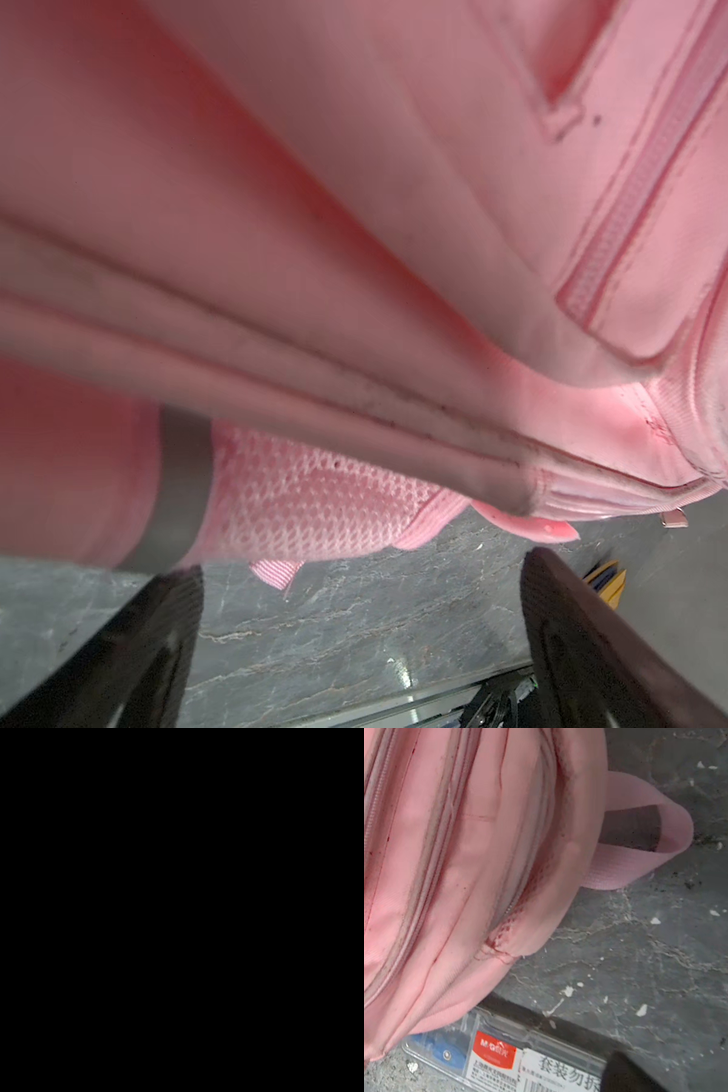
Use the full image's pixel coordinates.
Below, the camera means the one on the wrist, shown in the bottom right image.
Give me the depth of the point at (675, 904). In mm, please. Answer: about 245 mm
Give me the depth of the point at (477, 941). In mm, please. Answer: about 178 mm
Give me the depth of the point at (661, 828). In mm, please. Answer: about 247 mm
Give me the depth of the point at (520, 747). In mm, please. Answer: about 172 mm
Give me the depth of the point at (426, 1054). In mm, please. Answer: about 258 mm
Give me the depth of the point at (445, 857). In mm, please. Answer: about 171 mm
